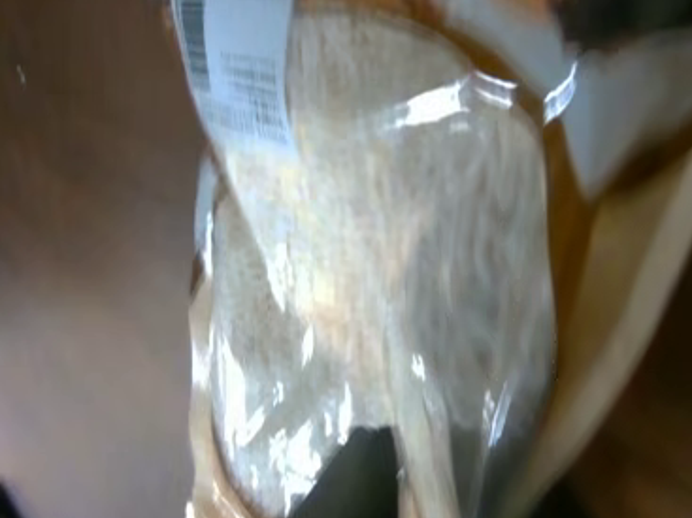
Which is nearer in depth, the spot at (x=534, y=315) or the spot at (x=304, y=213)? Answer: spot at (x=534, y=315)
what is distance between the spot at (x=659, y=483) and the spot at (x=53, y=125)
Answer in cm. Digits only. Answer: 28.1
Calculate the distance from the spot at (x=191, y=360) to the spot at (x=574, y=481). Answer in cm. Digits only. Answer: 15.3
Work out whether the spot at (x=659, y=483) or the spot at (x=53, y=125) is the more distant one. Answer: spot at (x=53, y=125)
